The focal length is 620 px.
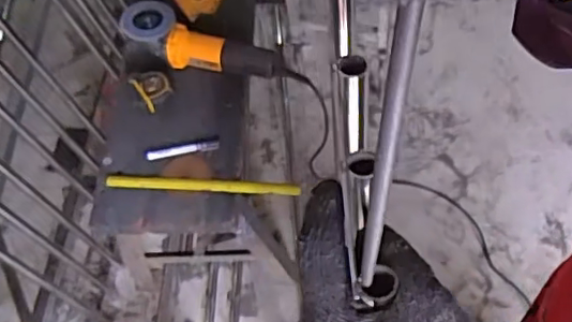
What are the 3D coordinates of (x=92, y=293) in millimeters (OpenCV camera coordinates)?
(-415, 291, 1412)

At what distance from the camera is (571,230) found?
53.73 inches

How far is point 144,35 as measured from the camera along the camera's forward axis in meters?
1.19

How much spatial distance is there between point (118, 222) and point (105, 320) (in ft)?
1.28

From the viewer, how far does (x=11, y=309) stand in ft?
4.66

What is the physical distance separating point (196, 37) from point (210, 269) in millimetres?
535

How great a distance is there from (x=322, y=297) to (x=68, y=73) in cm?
156.3

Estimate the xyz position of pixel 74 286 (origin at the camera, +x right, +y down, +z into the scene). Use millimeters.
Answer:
(-451, 273, 1409)

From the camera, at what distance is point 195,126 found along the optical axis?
1176 millimetres

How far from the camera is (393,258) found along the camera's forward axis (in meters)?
0.31

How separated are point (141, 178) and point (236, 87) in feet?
0.83

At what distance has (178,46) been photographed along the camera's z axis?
1200 millimetres

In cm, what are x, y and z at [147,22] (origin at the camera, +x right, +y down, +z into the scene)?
(-24.4, -24.8, 120.0)

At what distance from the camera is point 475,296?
1.31 m

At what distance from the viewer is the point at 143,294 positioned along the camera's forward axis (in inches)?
55.55

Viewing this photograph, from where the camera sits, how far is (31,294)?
1.37 meters

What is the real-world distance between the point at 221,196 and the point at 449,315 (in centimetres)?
82.5
